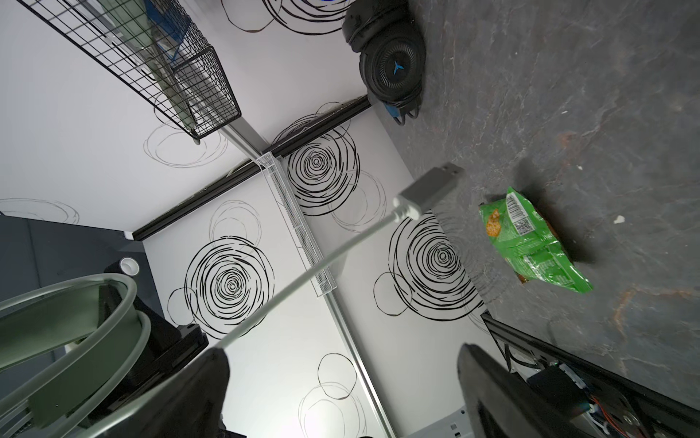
Question: How far is the black headphones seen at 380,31 displaced vertically from the end effector's aim, in the end effector frame (inches)? A rough figure will do. Answer in JSON. Count up as positive.
Answer: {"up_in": 6}

Question: Shift the hand to face the earcup seen at 392,57: how much over and up or down (inches)? A rough figure will do. Answer in JSON. Count right and up as positive.
Answer: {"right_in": 3, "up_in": 5}

Question: If we only count the gripper's forward direction, how far is the earcup seen at 392,57 from the fingertips (inches)? A rough figure will do. Answer in JSON.
Answer: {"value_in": 14}

Question: What forward advance puts the fingertips level with the black headphones (inches)? A rough figure will do. Answer in JSON.
Answer: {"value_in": 15}

Question: Please say distance from gripper finger tip until the green snack bag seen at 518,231. [inches] A rough figure will do. Answer in JSON.
Answer: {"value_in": 12}

Question: For the next grasp on the black headphones, shift left or shift right? Answer in JSON.
Answer: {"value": "right"}

